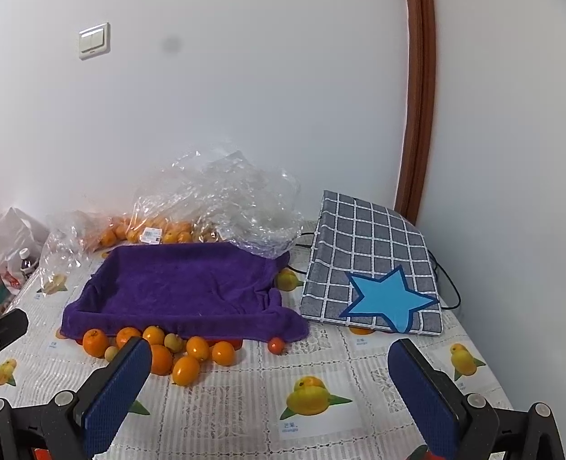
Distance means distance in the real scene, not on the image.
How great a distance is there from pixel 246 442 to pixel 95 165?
718mm

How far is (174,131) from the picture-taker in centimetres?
60.8

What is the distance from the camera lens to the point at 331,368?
1.093 ft

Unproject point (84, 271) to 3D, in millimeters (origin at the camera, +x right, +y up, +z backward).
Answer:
(-433, -79, -491)

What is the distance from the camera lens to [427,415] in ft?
0.222

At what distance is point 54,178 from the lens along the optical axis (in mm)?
592

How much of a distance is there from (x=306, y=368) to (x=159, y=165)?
57.3 cm

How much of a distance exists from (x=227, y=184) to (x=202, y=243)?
140 mm

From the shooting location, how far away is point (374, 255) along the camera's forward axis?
1.696ft

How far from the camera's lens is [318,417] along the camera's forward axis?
26.6cm

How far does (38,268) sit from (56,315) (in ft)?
0.755

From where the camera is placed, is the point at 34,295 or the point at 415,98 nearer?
the point at 34,295

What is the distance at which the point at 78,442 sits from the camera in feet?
0.126

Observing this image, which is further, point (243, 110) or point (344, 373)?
point (243, 110)

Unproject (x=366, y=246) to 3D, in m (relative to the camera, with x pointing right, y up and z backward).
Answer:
(0.164, -0.031, -0.531)

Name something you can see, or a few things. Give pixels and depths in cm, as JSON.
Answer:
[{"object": "checked cushion", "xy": [373, 268], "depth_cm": 49.3}]

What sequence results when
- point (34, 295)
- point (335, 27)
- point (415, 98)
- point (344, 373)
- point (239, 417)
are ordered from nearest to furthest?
1. point (239, 417)
2. point (344, 373)
3. point (34, 295)
4. point (335, 27)
5. point (415, 98)

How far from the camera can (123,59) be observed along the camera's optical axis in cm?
50.2
